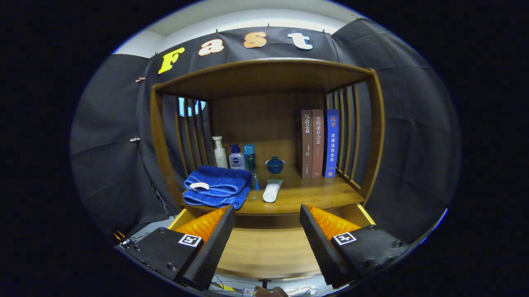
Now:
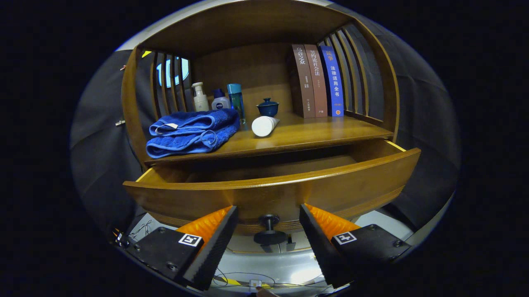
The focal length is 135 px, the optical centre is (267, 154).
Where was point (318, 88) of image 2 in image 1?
[317, 156]
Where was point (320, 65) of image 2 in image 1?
[323, 133]
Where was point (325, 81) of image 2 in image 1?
[324, 148]
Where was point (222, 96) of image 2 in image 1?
[238, 152]
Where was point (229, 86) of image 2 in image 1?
[245, 147]
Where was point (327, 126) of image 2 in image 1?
[318, 193]
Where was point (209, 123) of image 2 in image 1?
[233, 190]
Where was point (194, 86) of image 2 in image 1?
[214, 139]
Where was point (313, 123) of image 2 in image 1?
[308, 188]
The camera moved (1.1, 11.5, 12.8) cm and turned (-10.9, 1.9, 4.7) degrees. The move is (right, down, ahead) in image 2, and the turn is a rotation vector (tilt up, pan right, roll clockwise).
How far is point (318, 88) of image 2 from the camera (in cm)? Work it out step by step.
In image 1: (317, 156)
Lens distortion: too large to triangulate
Depth by eye ≈ 31.7 cm
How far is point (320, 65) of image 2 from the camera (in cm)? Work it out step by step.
In image 1: (323, 133)
Lens distortion: too large to triangulate
Depth by eye ≈ 28.0 cm
